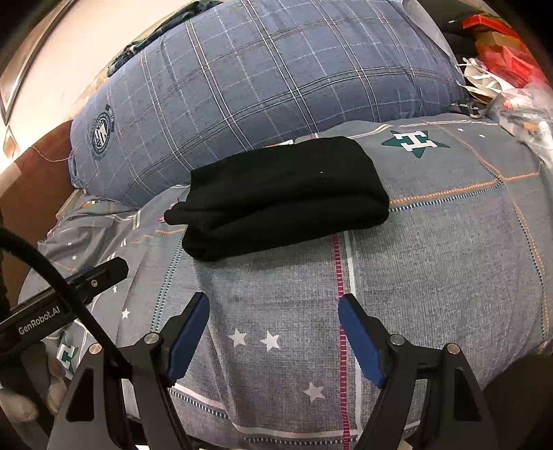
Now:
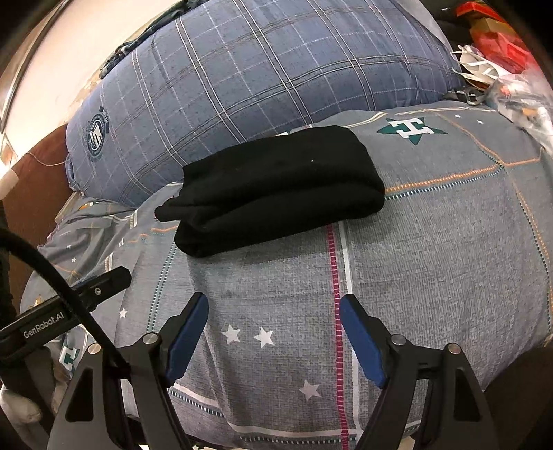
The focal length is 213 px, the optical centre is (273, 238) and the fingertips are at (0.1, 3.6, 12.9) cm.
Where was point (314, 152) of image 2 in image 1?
[321, 164]
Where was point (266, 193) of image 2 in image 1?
[277, 202]
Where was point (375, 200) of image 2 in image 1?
[380, 212]
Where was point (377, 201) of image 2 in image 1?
[382, 213]
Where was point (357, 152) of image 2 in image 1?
[363, 164]
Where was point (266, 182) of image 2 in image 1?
[277, 192]
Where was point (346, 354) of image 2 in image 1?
[350, 358]
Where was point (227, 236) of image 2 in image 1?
[236, 243]
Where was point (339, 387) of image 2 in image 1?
[343, 389]
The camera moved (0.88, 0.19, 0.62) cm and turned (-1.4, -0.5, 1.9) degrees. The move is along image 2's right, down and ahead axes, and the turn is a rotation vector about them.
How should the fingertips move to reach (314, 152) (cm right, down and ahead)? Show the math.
Match in image 1: (321, 164)
Lens distortion: small
Without the rotation = (321, 164) rotated by (1.4, 0.5, -1.9) degrees = (321, 156)
Disparity in x = 321 − 314 = 7 px, too small to triangulate
Estimated depth ≈ 17.6 cm
Right of the camera ≈ 3.7 cm
Down from the camera ≈ -7.6 cm
Offset = (right, down, depth) − fingertips = (3.7, -7.6, 17.6) − (0.1, 3.6, 12.9) = (3.6, -11.2, 4.7) cm
Would closing now pinch that exact spot? no
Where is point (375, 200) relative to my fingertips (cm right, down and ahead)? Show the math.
Match in image 1: (380, 212)
Lens distortion: small
Without the rotation = (380, 212) rotated by (1.4, 0.5, -1.9) degrees = (382, 203)
Disparity in x = 382 − 375 = 7 px, too small to triangulate
Estimated depth ≈ 14.8 cm
Right of the camera ≈ 7.8 cm
Down from the camera ≈ -3.0 cm
Offset = (right, down, depth) − fingertips = (7.8, -3.0, 14.8) − (0.1, 3.6, 12.9) = (7.7, -6.6, 1.9) cm
Would closing now pinch that exact spot? no
